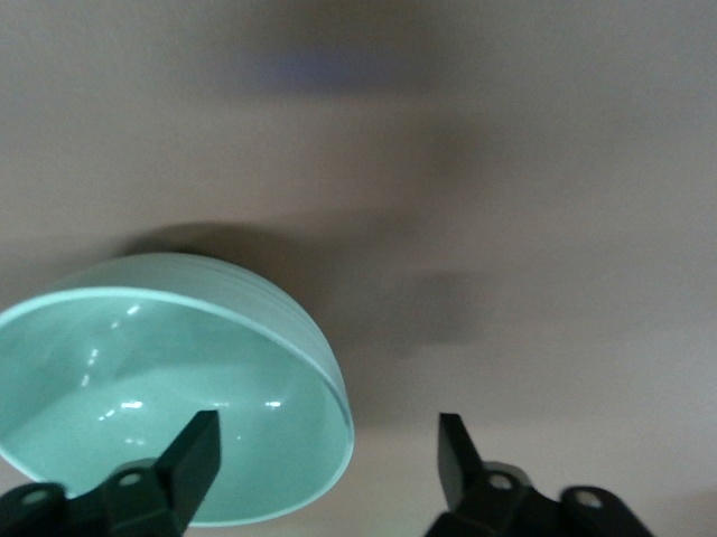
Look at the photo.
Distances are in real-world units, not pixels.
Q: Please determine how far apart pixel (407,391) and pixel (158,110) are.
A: Close to 171 mm.
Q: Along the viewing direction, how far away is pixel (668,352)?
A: About 216 mm.
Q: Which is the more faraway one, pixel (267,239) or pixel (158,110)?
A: That would be pixel (267,239).
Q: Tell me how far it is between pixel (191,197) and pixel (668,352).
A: I get 236 mm.
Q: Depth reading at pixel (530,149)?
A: About 157 mm.
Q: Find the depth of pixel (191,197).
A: I'd estimate 165 mm.
